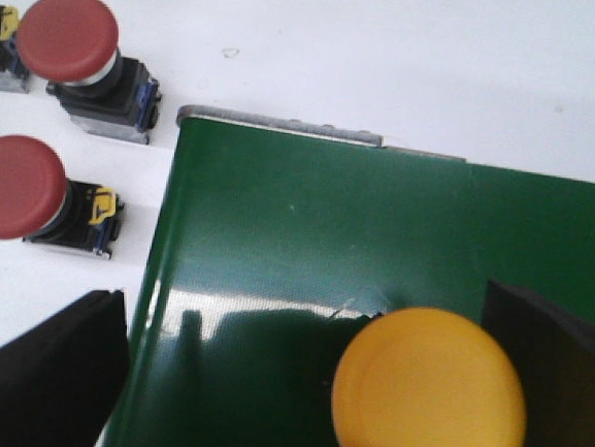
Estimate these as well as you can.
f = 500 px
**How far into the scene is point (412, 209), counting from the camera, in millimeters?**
188 mm.

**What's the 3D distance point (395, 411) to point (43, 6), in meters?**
Roughly 0.195 m in a straight line.

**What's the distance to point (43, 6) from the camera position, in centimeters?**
19.6 cm, roughly.

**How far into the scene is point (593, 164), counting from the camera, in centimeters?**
It's roughly 26.6 cm from the lens.

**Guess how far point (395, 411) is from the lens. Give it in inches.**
3.7 in from the camera.

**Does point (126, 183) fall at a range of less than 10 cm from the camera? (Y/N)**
N.

